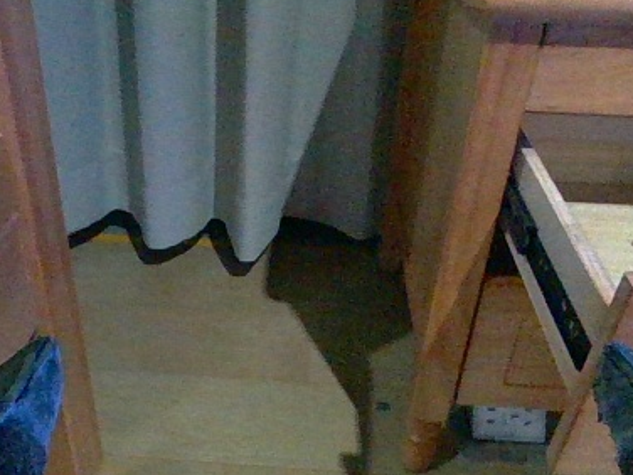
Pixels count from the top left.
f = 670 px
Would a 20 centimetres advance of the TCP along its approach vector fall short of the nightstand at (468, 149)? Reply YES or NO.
YES
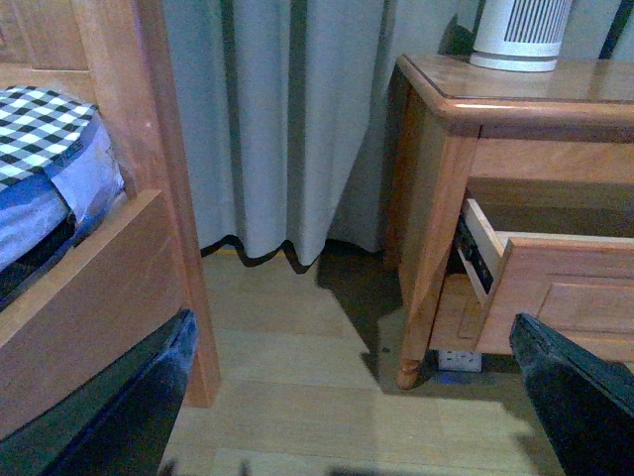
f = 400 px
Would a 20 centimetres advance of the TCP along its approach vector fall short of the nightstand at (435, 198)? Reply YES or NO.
YES
